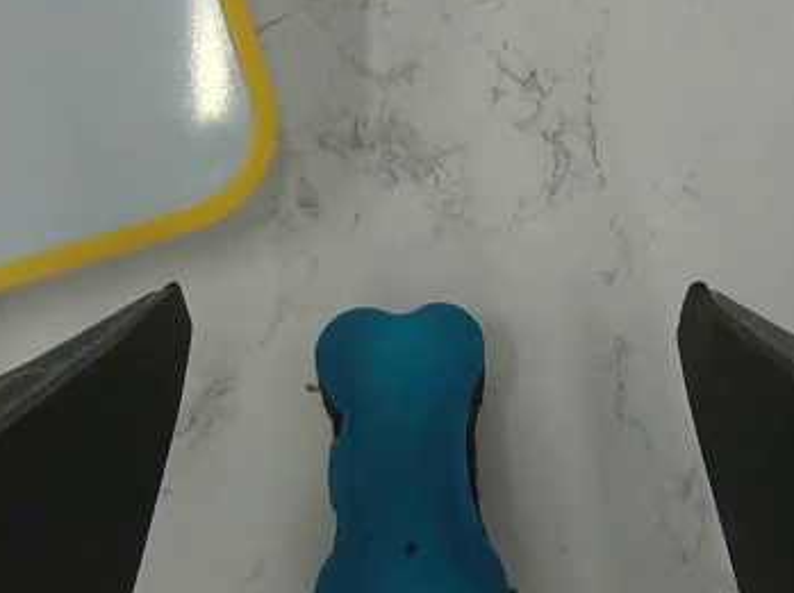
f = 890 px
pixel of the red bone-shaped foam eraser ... No red bone-shaped foam eraser in this image.
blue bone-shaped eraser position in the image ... 401,480
